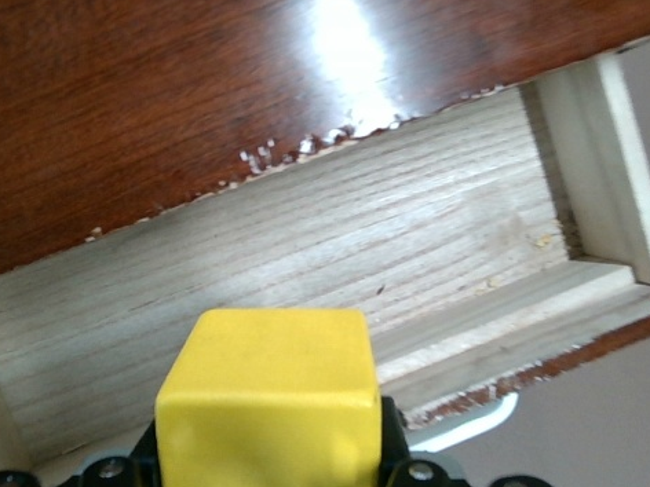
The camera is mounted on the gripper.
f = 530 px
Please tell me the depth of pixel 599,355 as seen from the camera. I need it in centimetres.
The camera is 21.6 centimetres from pixel 599,355.
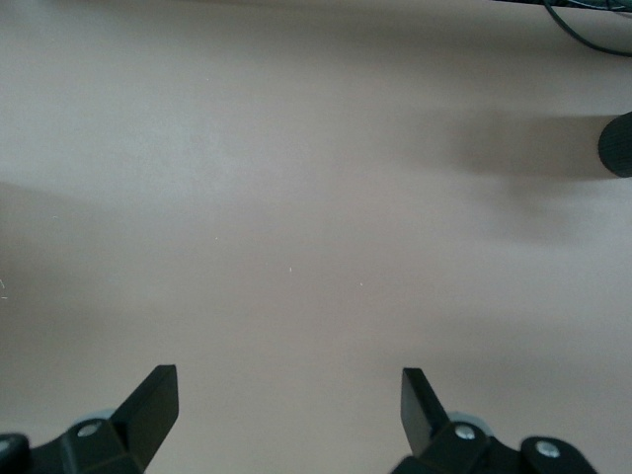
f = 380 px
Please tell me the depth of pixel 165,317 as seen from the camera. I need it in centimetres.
The camera is 63.8 centimetres from pixel 165,317.
